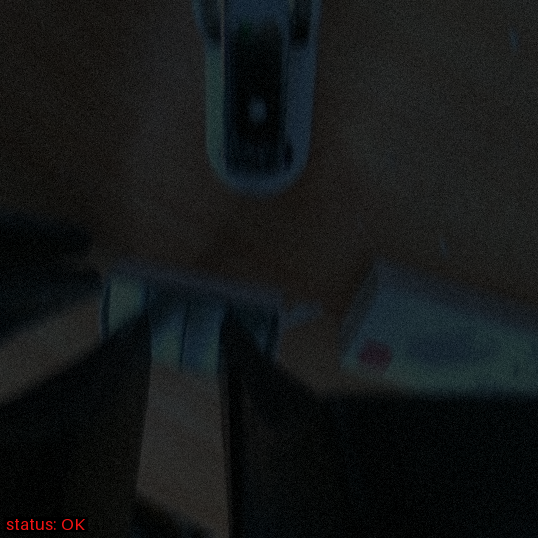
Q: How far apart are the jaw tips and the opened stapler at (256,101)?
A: about 0.069 meters
